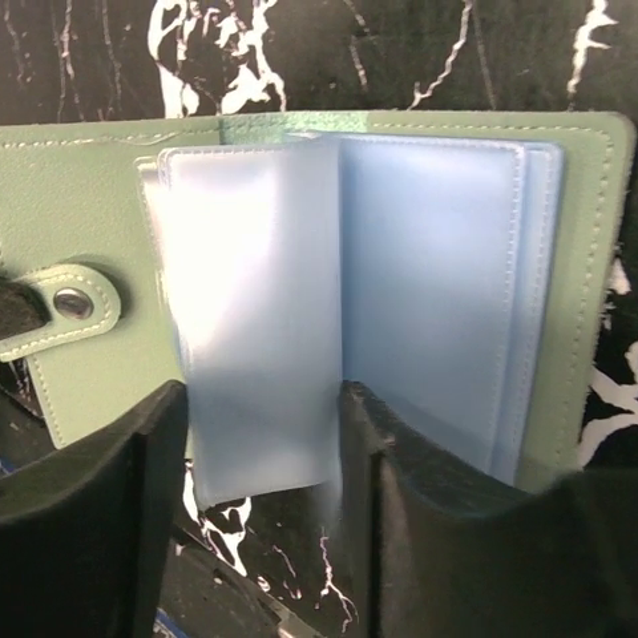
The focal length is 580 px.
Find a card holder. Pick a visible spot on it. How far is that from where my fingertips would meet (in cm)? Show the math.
Where the fingertips would meet: at (260, 393), depth ≈ 14.9 cm
Card holder: at (249, 215), depth ≈ 13.0 cm
Forward = object depth - fingertip depth = 13.0 - 14.9 = -1.9 cm
Right of the fingertips ≈ -0.1 cm
Down from the fingertips ≈ -4.2 cm
Straight-line distance = √(forward² + right² + down²) = √((-1.9)² + (-0.1)² + (-4.2)²) = 4.6 cm
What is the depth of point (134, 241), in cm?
14.6
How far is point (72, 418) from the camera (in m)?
0.169
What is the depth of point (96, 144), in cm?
13.4
